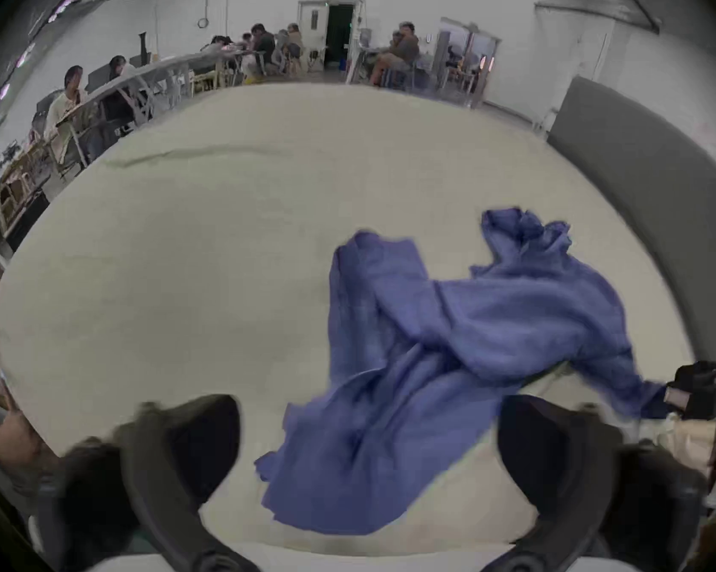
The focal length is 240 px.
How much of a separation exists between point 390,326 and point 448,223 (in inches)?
7.04

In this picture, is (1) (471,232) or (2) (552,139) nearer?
(1) (471,232)

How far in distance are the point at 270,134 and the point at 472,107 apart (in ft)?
19.249

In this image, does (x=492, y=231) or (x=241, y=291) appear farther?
(x=492, y=231)

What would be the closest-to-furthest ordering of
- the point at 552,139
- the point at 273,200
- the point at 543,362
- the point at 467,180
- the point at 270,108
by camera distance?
the point at 543,362
the point at 273,200
the point at 467,180
the point at 270,108
the point at 552,139

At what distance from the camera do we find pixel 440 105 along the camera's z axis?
2.858 feet

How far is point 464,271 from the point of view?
25.6cm

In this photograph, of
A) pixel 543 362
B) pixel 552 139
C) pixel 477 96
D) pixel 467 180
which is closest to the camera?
pixel 543 362

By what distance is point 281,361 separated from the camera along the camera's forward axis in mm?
180

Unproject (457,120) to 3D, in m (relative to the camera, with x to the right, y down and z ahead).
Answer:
(0.360, -0.606, 0.707)

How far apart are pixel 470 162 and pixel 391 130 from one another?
0.672 ft

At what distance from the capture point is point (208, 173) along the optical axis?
32.7 centimetres

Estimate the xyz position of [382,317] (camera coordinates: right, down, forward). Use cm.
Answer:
(2.1, 2.8, 21.5)

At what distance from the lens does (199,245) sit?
0.237 metres

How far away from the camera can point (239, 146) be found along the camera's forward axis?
0.390 metres

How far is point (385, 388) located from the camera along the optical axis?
172mm

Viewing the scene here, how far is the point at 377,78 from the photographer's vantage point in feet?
10.177

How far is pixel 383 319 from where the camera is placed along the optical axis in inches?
8.39

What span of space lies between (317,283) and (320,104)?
27.30 inches

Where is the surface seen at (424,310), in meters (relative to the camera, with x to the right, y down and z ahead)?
(0.059, 0.022, 0.211)

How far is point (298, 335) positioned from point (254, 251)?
0.352 feet

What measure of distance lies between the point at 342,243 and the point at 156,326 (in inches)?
8.29

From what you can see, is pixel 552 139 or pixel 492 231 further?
pixel 552 139
